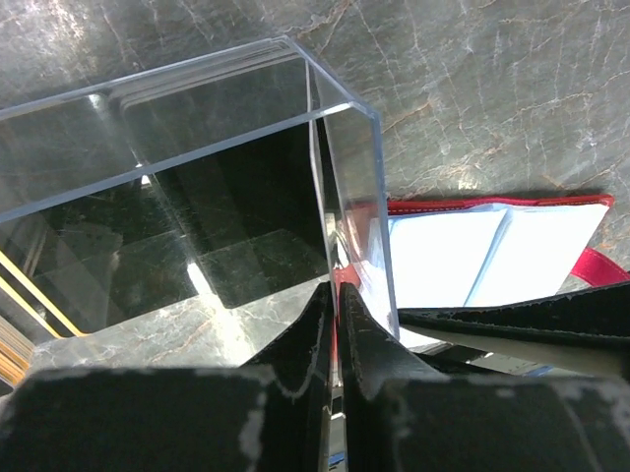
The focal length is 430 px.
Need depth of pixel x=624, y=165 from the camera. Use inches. 8.8
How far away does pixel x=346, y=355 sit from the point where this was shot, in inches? 3.4
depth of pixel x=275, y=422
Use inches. 1.5
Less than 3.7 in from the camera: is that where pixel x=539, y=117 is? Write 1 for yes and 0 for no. 0
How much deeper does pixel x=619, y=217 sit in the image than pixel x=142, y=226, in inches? 3.6
